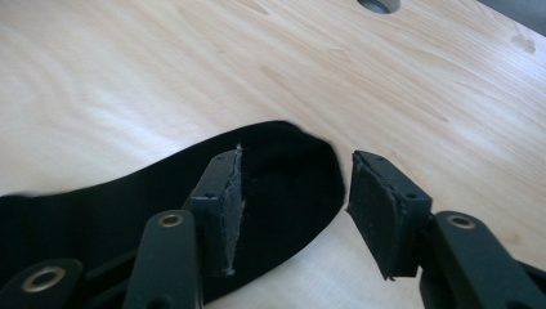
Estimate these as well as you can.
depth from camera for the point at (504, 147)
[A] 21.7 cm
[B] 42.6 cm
[A] 21.7 cm

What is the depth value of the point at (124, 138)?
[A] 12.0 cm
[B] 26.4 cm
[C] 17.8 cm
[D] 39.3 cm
[C] 17.8 cm

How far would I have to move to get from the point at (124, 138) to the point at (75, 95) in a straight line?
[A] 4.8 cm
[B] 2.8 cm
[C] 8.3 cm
[A] 4.8 cm

